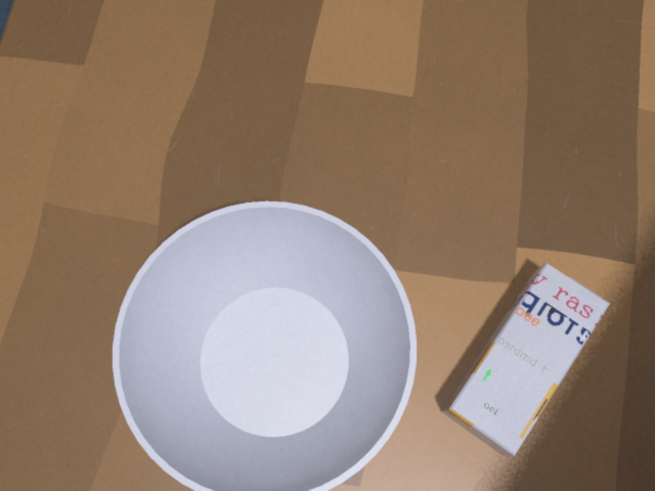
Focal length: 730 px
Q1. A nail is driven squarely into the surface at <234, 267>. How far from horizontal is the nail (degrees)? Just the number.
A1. 28

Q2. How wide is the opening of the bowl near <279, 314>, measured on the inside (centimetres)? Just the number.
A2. 10.0

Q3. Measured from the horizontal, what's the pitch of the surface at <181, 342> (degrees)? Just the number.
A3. 61

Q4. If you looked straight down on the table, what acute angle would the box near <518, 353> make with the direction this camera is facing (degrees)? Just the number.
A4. 37

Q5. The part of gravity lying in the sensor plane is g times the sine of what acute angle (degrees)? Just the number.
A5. 16

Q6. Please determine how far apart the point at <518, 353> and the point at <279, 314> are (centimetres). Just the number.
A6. 9.4

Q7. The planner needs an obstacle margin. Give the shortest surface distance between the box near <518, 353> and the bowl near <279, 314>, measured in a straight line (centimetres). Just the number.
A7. 2.5

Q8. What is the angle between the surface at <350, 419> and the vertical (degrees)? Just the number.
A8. 28

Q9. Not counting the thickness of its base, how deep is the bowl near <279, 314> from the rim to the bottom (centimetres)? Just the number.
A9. 4.3

